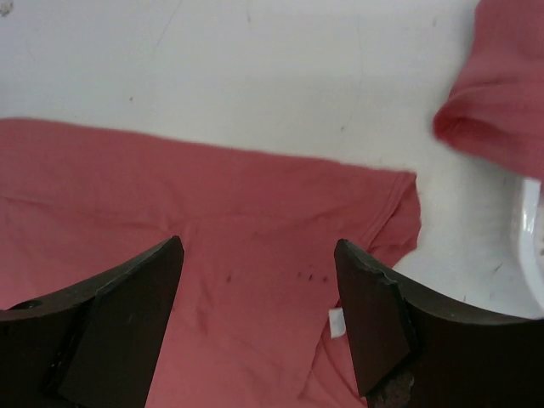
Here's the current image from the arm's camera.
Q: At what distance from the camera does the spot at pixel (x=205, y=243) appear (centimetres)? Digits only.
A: 37.7
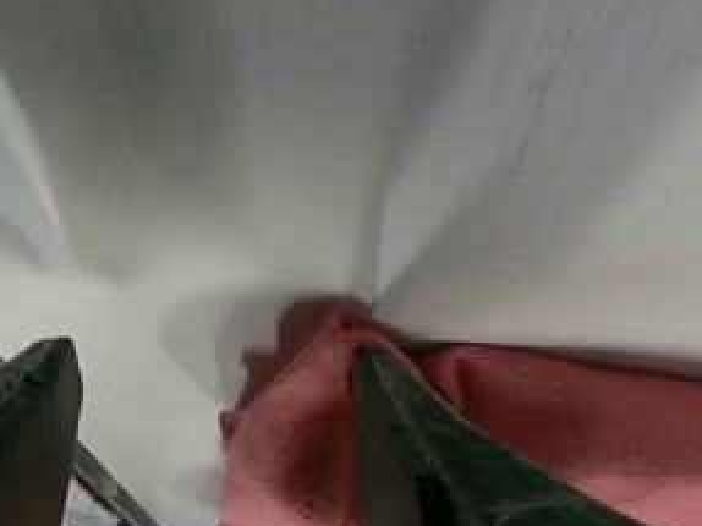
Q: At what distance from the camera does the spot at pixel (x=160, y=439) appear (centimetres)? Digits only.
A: 28.4
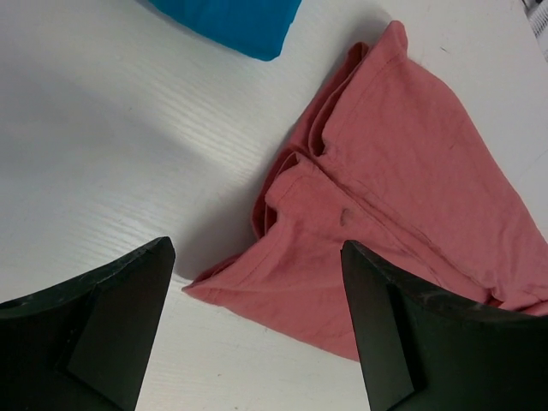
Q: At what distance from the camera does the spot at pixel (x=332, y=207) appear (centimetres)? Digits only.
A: 26.2
